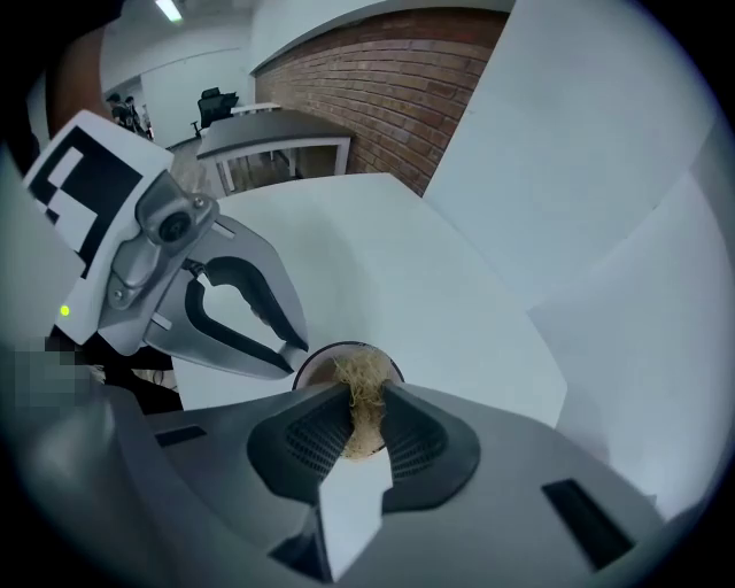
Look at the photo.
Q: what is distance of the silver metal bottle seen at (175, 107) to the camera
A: Silver metal bottle not visible.
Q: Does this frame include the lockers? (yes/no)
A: No.
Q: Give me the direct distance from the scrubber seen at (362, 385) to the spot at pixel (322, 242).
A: 25.6 cm.
